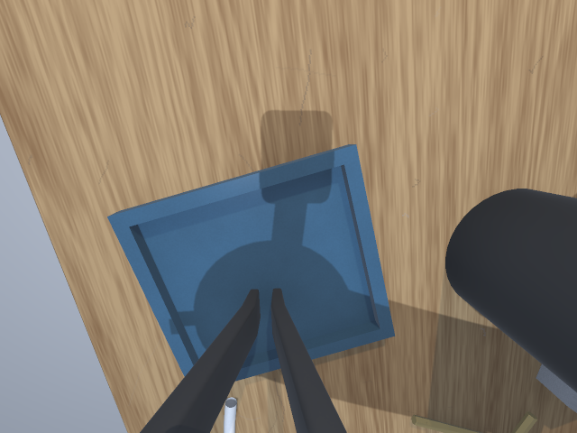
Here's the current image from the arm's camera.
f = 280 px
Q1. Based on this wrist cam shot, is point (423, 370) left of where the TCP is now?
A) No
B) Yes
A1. A)

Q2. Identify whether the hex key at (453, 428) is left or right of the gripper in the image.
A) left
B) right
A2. B)

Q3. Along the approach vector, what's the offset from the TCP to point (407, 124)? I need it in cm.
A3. 0.5 cm.

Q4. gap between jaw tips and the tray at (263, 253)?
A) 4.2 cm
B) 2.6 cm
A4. B)

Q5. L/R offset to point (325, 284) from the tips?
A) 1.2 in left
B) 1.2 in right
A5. B)

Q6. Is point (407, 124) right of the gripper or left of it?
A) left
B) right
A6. B)

